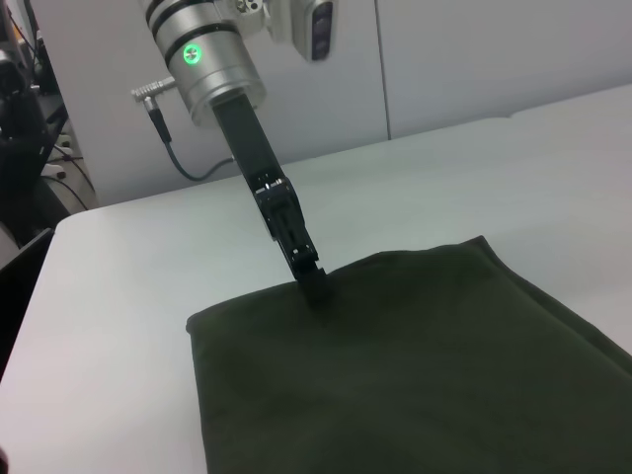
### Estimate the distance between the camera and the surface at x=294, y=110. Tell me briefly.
It's about 794 millimetres away.

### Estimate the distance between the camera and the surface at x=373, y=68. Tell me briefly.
It's about 795 millimetres away.

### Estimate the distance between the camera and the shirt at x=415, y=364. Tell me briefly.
It's about 369 millimetres away.

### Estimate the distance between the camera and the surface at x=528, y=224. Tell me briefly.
It's about 526 millimetres away.

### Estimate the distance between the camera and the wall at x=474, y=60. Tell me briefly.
It's about 823 millimetres away.

